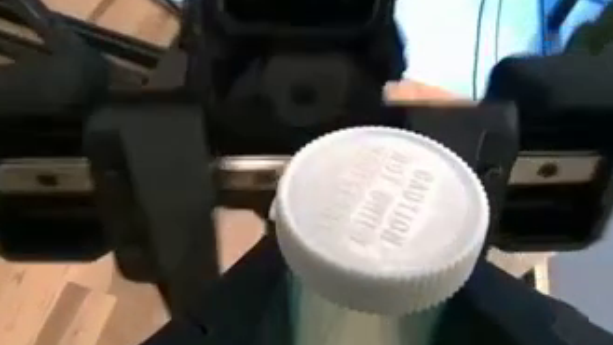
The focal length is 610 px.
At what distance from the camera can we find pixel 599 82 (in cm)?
17.1

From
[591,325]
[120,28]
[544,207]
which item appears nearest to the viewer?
[591,325]

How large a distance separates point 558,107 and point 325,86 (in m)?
0.07

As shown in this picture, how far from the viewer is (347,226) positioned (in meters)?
0.08

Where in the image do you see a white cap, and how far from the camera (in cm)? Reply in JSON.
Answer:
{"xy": [384, 213], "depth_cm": 7.7}

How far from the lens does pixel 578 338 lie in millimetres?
68

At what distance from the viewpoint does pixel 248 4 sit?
6.51 inches

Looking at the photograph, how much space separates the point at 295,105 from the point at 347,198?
95mm

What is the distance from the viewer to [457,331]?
0.273ft

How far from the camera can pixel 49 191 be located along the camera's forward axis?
0.580ft

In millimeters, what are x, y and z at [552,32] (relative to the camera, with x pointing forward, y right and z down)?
(2566, 1053, -600)

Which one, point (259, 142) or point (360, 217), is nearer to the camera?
point (360, 217)

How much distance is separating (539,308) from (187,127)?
9.9cm

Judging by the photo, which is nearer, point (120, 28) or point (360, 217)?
point (360, 217)

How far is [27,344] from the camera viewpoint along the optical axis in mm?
474

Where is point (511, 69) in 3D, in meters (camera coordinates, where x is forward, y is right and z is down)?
(0.175, 0.060, -0.030)

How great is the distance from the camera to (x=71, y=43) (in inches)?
24.54
